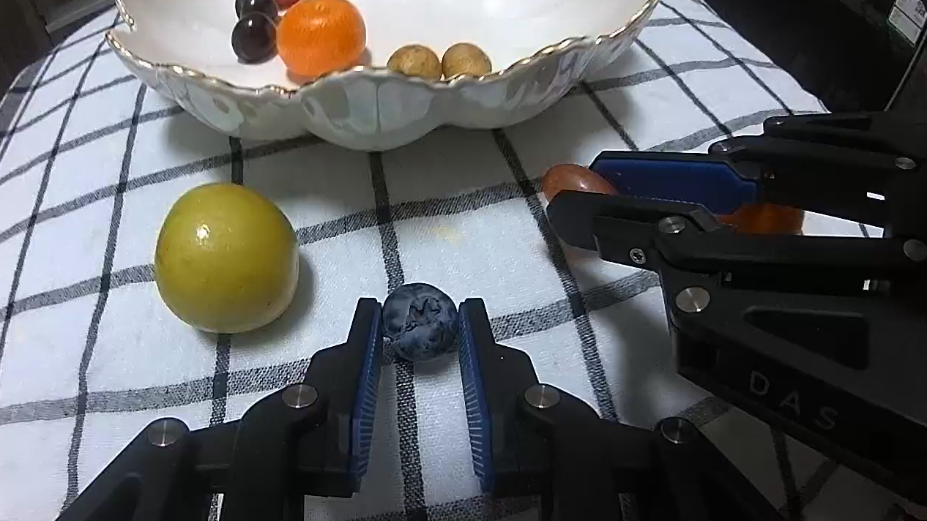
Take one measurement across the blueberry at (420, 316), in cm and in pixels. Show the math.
Physical size ≈ 2.4 cm
Opposite edges: (418, 282), (424, 361)
Apparent size = √((424 − 418)² + (361 − 282)²) = 79 px
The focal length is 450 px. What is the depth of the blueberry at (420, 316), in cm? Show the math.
Depth = focal length × physical size / apparent size = 450 × 2.4 / 79 = 13.7 cm
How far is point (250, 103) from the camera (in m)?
0.134
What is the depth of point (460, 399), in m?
0.125
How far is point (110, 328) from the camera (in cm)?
13.8
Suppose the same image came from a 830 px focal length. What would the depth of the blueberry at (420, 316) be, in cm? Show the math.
Depth = focal length × physical size / apparent size = 830 × 2.4 / 79 = 25.2 cm
